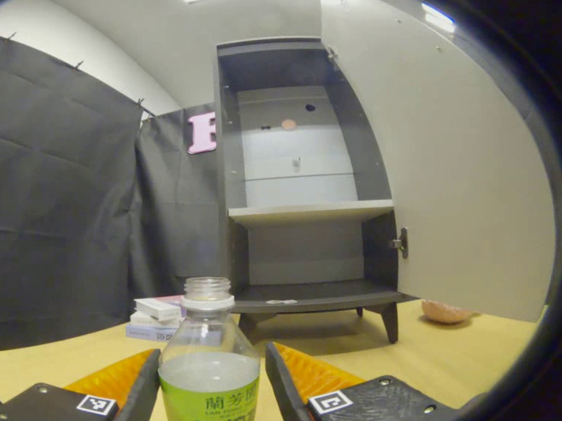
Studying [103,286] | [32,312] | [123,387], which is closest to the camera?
[123,387]

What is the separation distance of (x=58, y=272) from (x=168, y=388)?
96.6 centimetres

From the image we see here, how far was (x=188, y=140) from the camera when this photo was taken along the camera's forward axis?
1.231 meters

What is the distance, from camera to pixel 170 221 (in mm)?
1072

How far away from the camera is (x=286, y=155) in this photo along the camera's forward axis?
849mm

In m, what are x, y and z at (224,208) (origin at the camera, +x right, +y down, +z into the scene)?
(-0.122, -0.005, 0.504)

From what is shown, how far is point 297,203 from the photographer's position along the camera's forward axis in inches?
31.90

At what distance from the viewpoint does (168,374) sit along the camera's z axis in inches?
3.48

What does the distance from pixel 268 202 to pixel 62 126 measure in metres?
1.008

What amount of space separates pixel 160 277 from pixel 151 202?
1.491 feet

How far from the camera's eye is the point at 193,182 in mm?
1151

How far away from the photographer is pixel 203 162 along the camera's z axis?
1.189 m

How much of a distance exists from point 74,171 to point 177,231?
2.003ft

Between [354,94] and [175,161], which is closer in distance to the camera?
[354,94]

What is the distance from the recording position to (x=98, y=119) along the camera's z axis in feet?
2.961

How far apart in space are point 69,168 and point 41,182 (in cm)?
16.7

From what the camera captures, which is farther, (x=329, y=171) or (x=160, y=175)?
(x=160, y=175)

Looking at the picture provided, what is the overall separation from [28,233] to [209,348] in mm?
944

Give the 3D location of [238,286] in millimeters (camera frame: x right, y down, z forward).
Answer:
(-102, 223, 572)

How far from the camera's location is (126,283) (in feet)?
3.074

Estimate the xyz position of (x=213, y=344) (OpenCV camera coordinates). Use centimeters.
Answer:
(-3.2, 8.5, 10.8)

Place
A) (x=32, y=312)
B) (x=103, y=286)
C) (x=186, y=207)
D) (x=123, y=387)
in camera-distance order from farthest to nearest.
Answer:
(x=186, y=207) > (x=103, y=286) > (x=32, y=312) > (x=123, y=387)

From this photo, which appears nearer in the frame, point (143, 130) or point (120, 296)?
point (120, 296)
